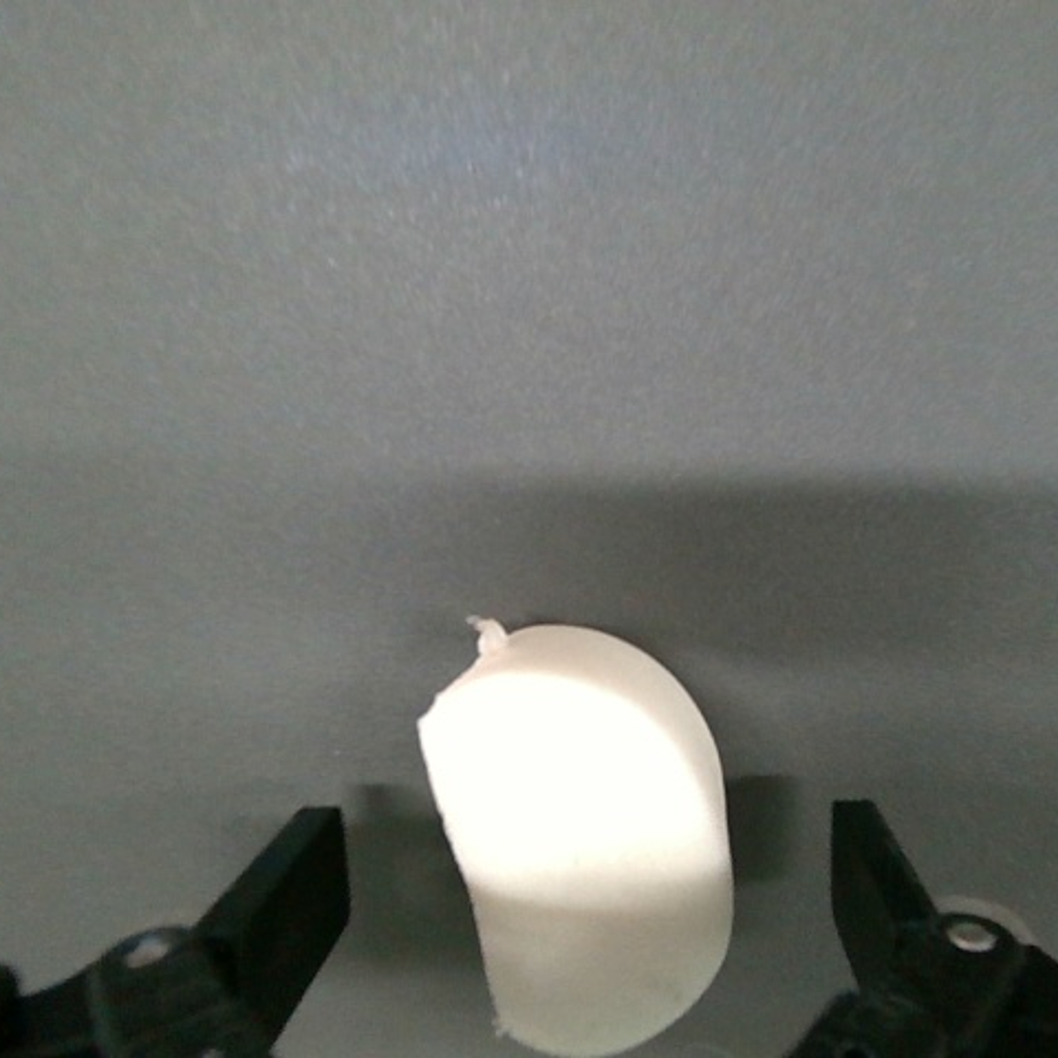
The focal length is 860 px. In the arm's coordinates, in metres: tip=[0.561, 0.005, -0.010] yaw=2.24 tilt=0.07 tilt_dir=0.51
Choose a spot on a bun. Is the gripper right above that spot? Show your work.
Bun: pixel (585, 827)
Going straight down, the gripper lands at: (592, 861)
Offset right in the picture ≈ 0.002 m
Offset up in the picture ≈ 0.025 m
Picture right, in the arm's axes = (cos(yaw), sin(yaw)) = (cos(2.24), sin(2.24)) = (-0.620, 0.784)
Picture up, in the arm's axes = (-sin(yaw), cos(yaw)) = (-0.784, -0.620)
Move = offset right × picture right + offset up × picture up = 0.002 × (-0.620, 0.784) + 0.025 × (-0.784, -0.620) = (-0.021, -0.014) m
New position = tip + move = (0.561, 0.005) + (-0.021, -0.014) = (0.540, -0.009) m
Length of the move = √((-0.021)² + (-0.014)²) = 0.025 m
Lined up (within 0.02 m)? 0.025 ≥ 0.02, so no
